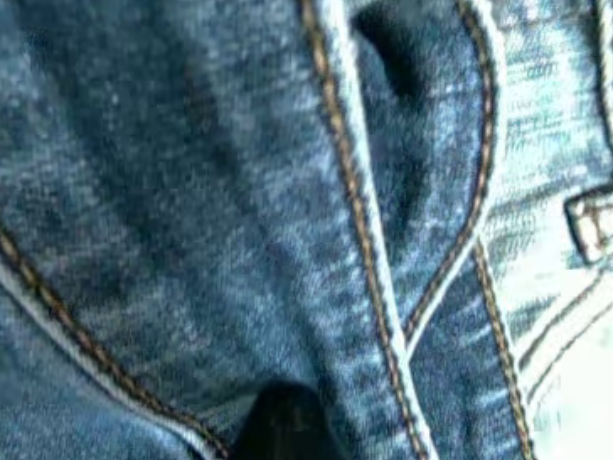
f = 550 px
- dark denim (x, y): column 90, row 172
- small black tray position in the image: can't see any small black tray
